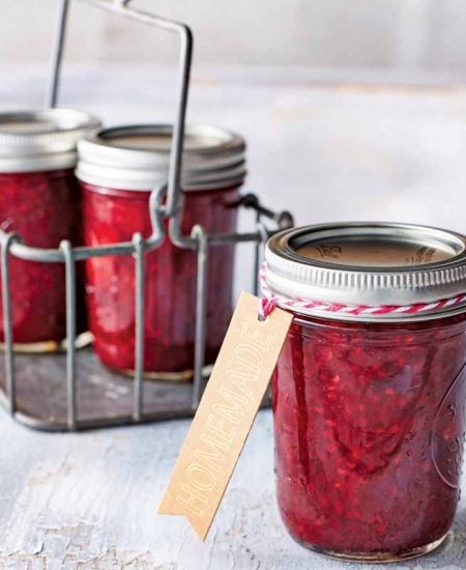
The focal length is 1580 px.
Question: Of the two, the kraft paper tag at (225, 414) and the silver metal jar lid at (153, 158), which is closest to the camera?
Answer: the kraft paper tag

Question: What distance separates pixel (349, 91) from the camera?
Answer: 0.85 meters

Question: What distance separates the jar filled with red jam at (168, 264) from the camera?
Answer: 0.68 meters

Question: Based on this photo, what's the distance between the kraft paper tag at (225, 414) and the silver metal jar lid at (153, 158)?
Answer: 0.15 meters

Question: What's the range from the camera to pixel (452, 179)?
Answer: 0.85 meters

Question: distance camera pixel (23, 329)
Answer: 0.73 meters

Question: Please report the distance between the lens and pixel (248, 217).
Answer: 0.89 meters

